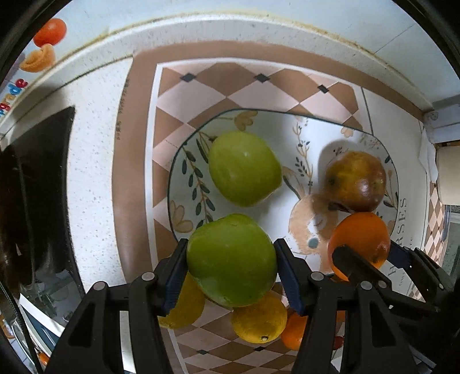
Jaw opening for the green fruit at (244, 168)? In centimeters, please. Answer in a sentence.
Answer:
I'd put it at 4.6 cm.
Of the two, the green fruit at (244, 168) and the green apple at (231, 259), which one is farther back? Answer in a sentence.
Answer:
The farther one is the green fruit.
How much distance separates the camera from the brown-and-pink checked mat at (201, 95)? In centimeters, please. Tell me briefly.
Answer:
Around 16.3 cm.
